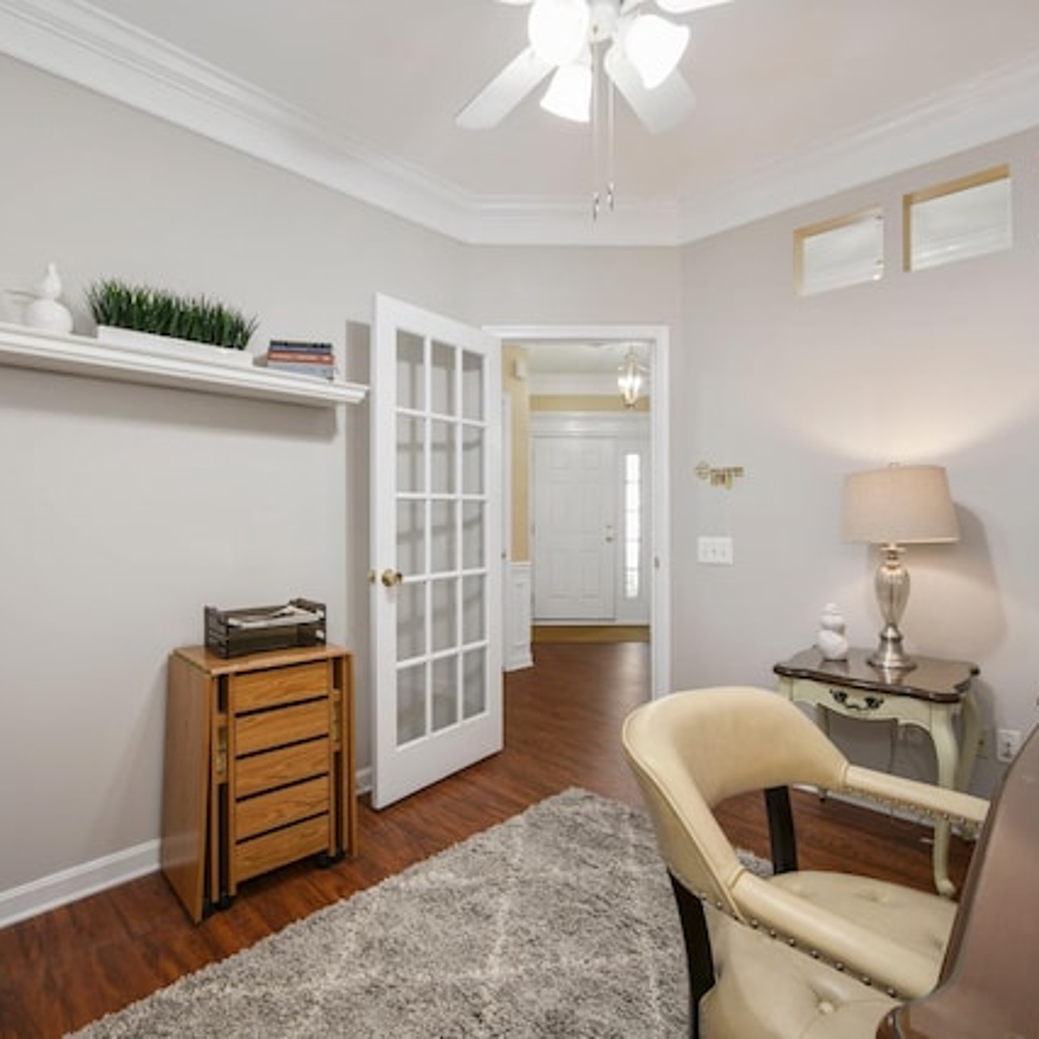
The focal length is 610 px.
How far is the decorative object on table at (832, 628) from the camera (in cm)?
235.5
